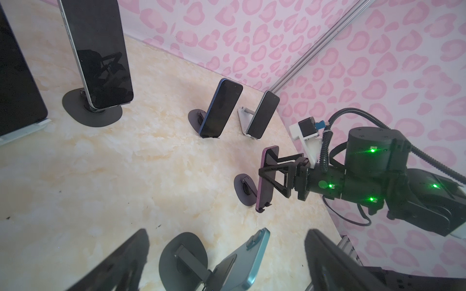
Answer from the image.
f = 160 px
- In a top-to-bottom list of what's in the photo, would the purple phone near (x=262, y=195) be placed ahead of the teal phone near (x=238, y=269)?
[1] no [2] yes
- [2]
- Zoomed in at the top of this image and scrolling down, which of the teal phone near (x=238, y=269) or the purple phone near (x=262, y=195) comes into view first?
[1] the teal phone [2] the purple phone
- [2]
